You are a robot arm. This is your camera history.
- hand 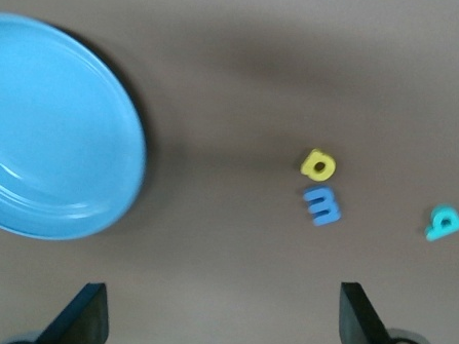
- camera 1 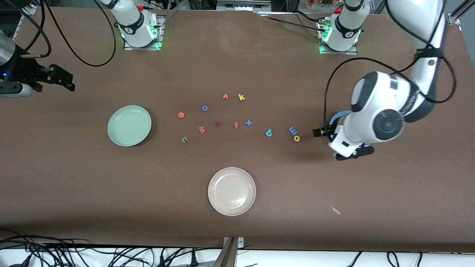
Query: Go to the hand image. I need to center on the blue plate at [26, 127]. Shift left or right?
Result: Left, that's it.
